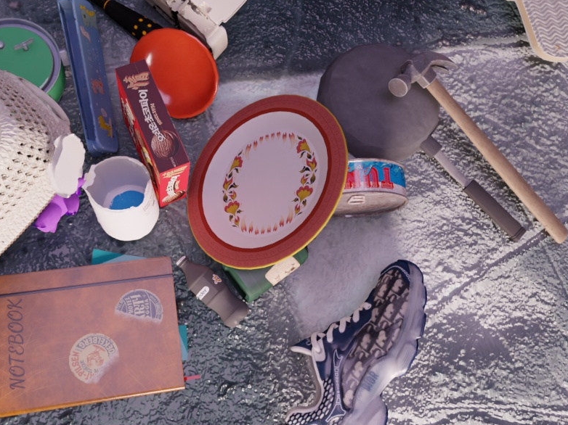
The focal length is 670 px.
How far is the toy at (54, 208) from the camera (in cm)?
82.1
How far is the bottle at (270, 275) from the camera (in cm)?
83.8
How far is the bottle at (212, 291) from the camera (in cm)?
82.6
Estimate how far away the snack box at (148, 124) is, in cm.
80.9
